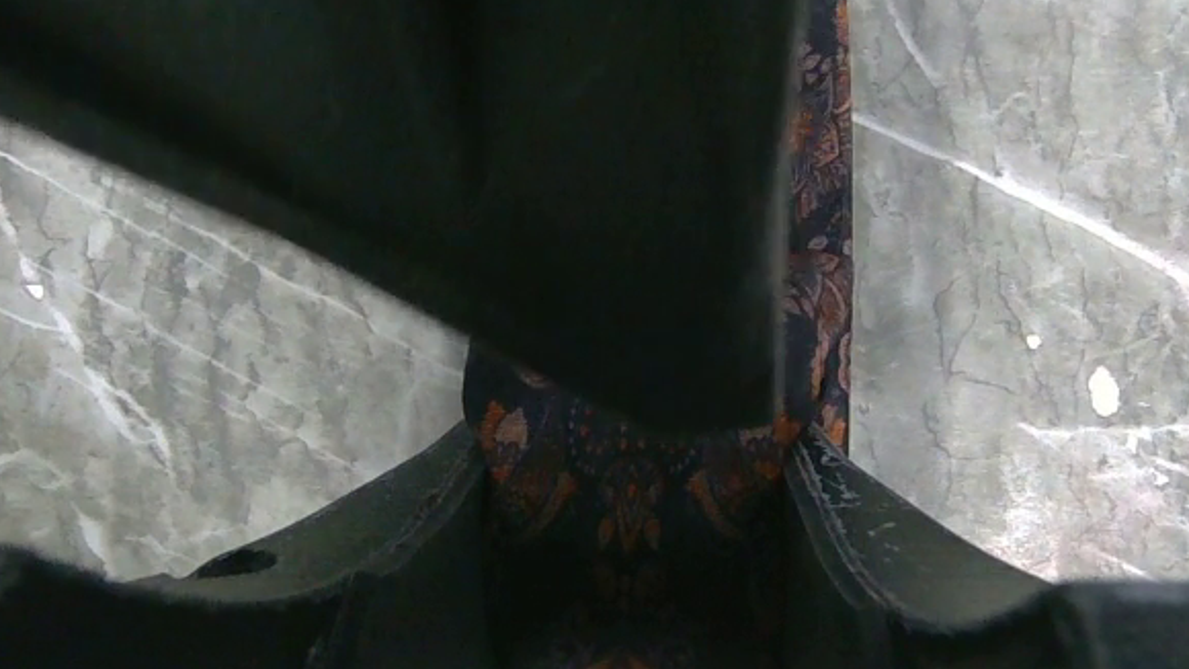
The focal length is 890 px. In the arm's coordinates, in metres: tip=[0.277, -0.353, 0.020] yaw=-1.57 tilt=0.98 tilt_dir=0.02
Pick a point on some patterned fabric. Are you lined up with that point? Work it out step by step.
Patterned fabric: pixel (634, 516)
Where the gripper would land, going straight down: (652, 404)
Gap right in the picture ≈ 0.000 m
Gap up in the picture ≈ -0.014 m
Picture right, in the arm's axes = (cos(yaw), sin(yaw)) = (cos(-1.57), sin(-1.57)) = (0.001, -1.000)
Picture up, in the arm's axes = (-sin(yaw), cos(yaw)) = (1.000, 0.001)
Move = gap right × picture right + gap up × picture up = 0.000 × (0.001, -1.000) + (-0.014) × (1.000, 0.001) = (-0.014, 0.000) m
New position = tip + move = (0.277, -0.353) + (-0.014, 0.000) = (0.263, -0.353) m
Length of the move = √((-0.014)² + 0.000²) = 0.014 m
Lined up (within 0.02 m)? 0.014 < 0.02, so yes
